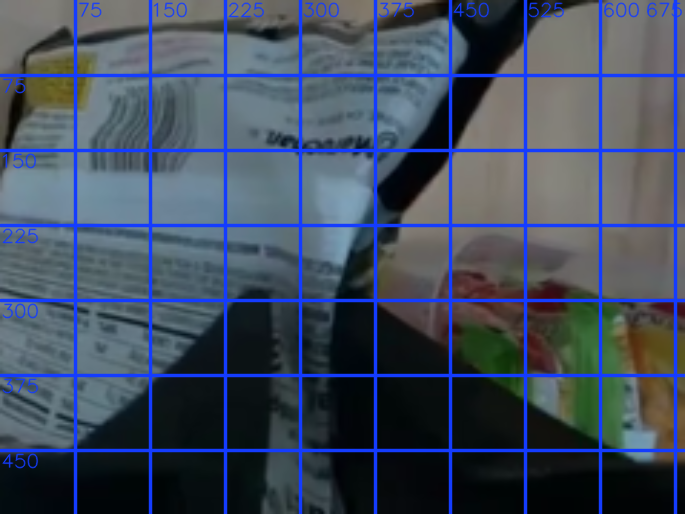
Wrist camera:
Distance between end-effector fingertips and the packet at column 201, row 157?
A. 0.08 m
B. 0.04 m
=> B.
